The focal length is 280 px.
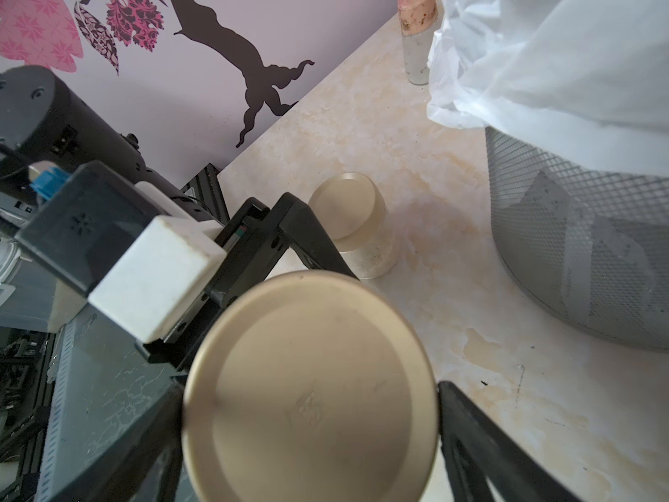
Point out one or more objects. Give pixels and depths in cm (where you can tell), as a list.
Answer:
- beige screw lid (303,331): 9.3 cm
- mesh wastebasket (616,243)

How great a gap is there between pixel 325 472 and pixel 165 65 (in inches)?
25.96

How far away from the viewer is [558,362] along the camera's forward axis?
10.65 inches

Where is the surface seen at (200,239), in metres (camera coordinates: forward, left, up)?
(0.089, 0.045, 0.004)

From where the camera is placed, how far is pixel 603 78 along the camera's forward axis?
3.07 inches

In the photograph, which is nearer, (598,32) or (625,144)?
(598,32)

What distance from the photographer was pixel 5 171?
0.371 ft

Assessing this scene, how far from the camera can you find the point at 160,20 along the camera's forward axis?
0.460 meters

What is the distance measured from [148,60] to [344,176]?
0.474 m

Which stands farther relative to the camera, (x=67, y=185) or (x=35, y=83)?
(x=35, y=83)

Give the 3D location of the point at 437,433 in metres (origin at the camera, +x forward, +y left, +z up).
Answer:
(0.090, -0.031, -0.052)

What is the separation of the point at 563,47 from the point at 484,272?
274 millimetres

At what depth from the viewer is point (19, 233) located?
0.232 ft

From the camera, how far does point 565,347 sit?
0.272 m

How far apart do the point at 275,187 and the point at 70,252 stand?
0.471 meters

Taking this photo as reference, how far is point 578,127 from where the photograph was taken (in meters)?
0.098

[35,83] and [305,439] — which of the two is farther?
[35,83]

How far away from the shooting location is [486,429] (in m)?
0.076
